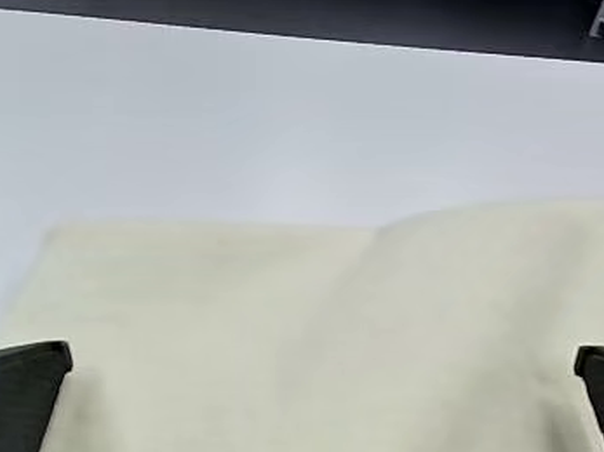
Pixel <248, 282> lies at roughly 0.137 m from the camera.
The distance from pixel <474, 418> to pixel <119, 32> is 0.290 m.
The segment joining pixel <340, 275> and pixel <248, 282> has a length of 0.024 m.
